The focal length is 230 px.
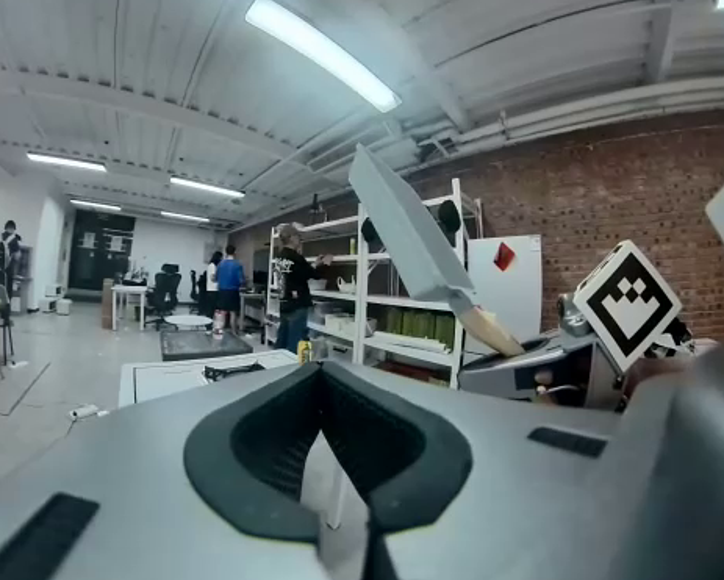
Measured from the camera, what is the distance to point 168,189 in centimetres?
378.6

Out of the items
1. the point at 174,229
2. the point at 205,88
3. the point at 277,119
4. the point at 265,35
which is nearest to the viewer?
the point at 265,35

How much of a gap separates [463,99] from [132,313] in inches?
286.18

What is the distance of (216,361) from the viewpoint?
1.005 m

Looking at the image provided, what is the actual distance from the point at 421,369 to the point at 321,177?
3.330m

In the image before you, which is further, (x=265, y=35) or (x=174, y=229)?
(x=174, y=229)

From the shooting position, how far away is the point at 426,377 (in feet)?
7.601

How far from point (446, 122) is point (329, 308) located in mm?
2581

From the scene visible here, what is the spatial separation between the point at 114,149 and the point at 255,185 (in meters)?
2.632

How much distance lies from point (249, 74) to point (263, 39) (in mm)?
430

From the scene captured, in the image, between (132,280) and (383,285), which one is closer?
(383,285)

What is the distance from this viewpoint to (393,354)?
2928mm

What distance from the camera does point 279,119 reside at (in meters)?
2.138

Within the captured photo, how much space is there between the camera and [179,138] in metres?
2.183

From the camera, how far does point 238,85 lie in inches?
59.83

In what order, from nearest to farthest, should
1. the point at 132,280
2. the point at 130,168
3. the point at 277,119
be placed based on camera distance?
the point at 277,119 → the point at 130,168 → the point at 132,280

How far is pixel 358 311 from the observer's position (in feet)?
8.186

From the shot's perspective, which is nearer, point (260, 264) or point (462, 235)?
point (462, 235)

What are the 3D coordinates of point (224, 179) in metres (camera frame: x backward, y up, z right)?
(-3.688, 2.090, -2.602)

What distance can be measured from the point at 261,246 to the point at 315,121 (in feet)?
11.582

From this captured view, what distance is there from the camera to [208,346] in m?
1.538

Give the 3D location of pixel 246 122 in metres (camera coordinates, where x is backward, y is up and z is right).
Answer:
(-2.122, 1.958, -1.319)

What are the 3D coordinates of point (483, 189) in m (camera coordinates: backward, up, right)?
(-2.313, 1.024, 1.344)
